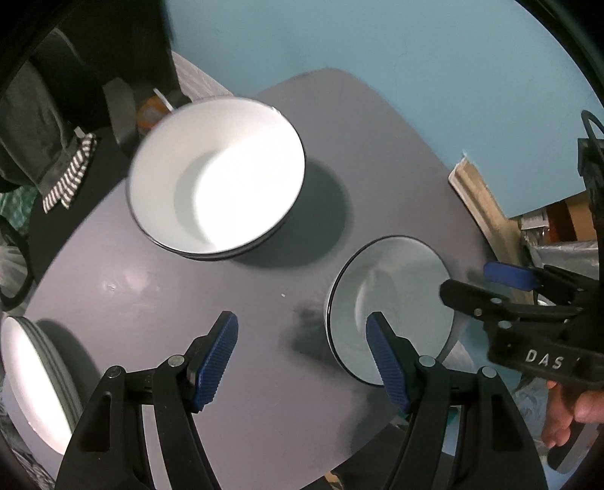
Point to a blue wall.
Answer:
(377,45)

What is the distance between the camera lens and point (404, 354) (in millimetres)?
76

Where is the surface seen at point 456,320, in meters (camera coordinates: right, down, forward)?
(0.177, 0.076, 0.215)

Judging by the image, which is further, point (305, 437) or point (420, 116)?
point (420, 116)

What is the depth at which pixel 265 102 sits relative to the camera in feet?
0.726

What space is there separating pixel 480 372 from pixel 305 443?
0.598 feet

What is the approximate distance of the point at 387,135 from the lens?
0.243 metres

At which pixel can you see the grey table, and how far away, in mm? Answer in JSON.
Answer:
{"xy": [158, 301], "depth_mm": 170}

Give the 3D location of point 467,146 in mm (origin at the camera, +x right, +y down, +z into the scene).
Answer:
(206, -134, 210)

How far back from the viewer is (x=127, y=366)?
151 millimetres

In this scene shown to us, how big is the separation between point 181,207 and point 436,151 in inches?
12.14

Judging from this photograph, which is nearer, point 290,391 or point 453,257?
point 290,391

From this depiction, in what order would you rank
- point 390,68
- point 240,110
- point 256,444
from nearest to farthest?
point 240,110
point 256,444
point 390,68

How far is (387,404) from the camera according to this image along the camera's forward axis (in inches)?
7.28

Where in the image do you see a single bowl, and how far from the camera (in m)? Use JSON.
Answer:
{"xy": [393, 301], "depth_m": 0.196}

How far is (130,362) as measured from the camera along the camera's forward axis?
15.3cm

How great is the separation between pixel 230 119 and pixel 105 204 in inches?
6.30

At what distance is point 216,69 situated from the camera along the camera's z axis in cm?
47.1

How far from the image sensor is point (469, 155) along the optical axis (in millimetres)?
216

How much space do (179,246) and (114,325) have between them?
0.123 meters
